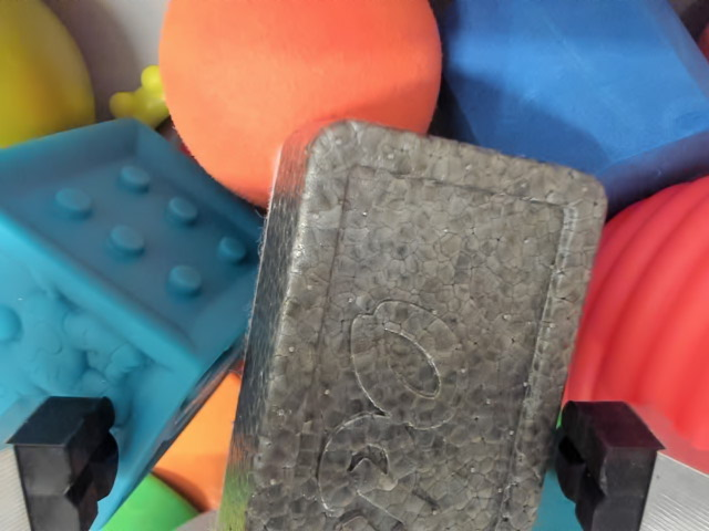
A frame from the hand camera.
Prompt: If you measured from the camera, would point x=67, y=434 or point x=61, y=170 be closer?
Response: point x=67, y=434

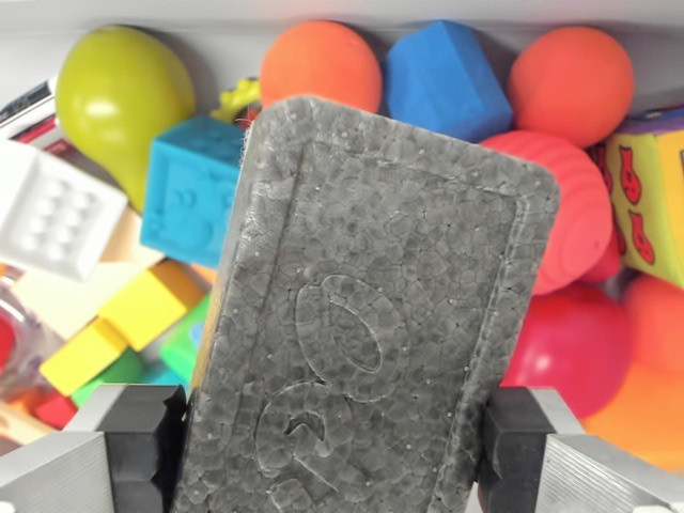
Prompt: If you measured from the camera, would point x=323, y=142 or point x=573, y=64 be closer?
Response: point x=323, y=142

